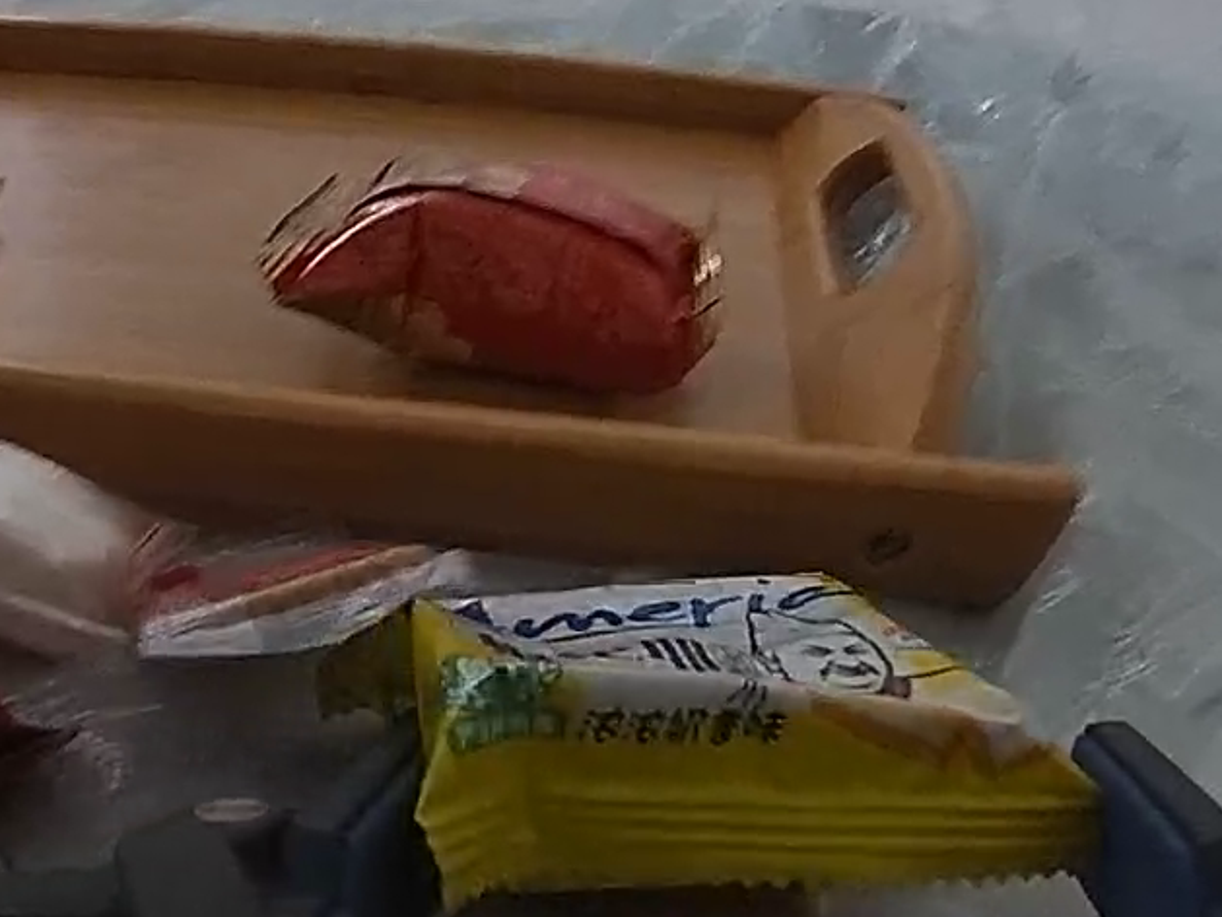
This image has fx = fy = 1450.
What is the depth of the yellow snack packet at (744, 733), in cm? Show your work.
True size ≈ 5.2 cm
Edges: (424, 749), (1022, 720)
Size in pixels = sqrt((1022 - 424)^2 + (749 - 720)^2) = 599 px
Depth = focal length * true size / size in pixels = 1450 * 5.2 / 599 = 12.6 cm
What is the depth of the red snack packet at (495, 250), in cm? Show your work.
True size ≈ 3.9 cm
Edges: (474, 368), (511, 167)
Size in pixels = sqrt((511 - 474)^2 + (368 - 167)^2) = 204 px
Depth = focal length * true size / size in pixels = 1450 * 3.9 / 204 = 27.7 cm
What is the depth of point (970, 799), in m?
0.12
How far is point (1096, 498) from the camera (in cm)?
26.9
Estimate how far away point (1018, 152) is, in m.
0.42
